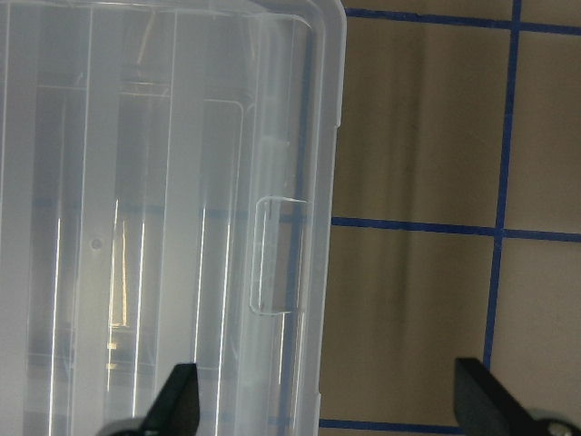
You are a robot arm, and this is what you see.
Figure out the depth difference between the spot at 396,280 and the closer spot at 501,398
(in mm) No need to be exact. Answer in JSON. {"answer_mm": 375}
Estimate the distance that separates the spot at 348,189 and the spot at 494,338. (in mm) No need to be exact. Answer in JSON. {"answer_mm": 247}
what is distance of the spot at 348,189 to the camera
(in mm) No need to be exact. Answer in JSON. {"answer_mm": 486}
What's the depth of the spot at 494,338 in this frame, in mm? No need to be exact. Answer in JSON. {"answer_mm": 497}
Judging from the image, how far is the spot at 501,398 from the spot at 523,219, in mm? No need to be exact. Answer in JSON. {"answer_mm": 432}
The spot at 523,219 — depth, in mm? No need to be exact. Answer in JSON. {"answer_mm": 491}
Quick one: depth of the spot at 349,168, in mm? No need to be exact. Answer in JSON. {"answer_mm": 485}
